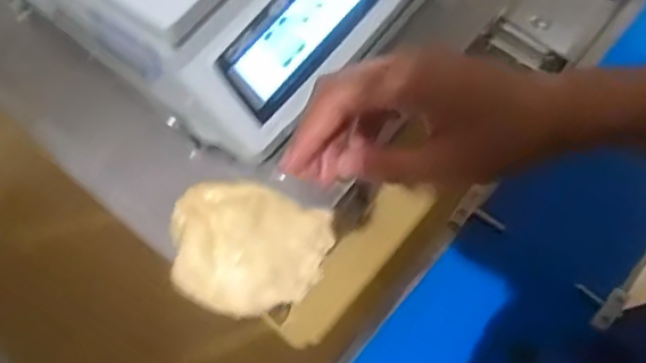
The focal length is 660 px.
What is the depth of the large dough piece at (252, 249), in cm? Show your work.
Endpoints: (171, 239), (335, 239)
Physical span: about 11.8 cm
Apparent span = 335 - 171 = 164 px
Depth = focal length * physical span / apparent span = 660 * 11.8 / 164 = 47.5 cm
